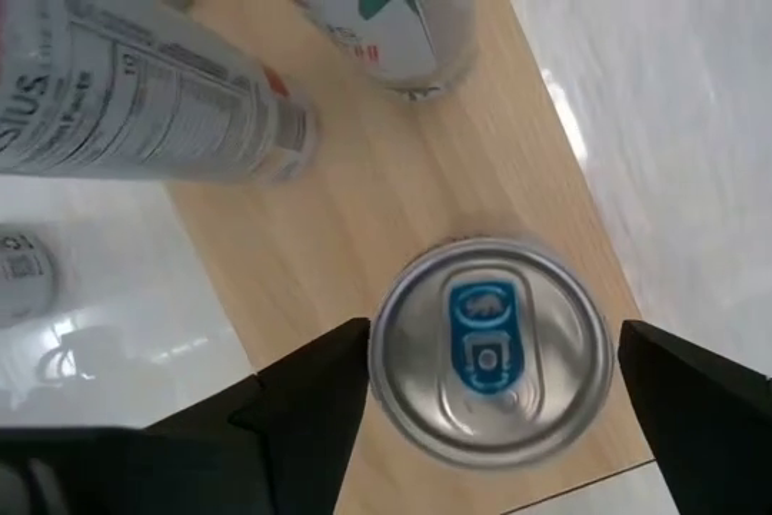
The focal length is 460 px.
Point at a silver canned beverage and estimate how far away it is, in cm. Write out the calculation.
Pixel: (23, 265)
Edge pixels: (25, 232), (25, 319)
Apparent size = 319 − 232 = 87 px
True size ≈ 5.4 cm
Distance = focal length × true size / apparent size = 460 × 5.4 / 87 = 28.6 cm
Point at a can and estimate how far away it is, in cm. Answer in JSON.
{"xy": [408, 37], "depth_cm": 13.3}
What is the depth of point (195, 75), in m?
0.132
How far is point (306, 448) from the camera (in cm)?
7.1
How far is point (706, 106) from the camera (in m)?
0.257
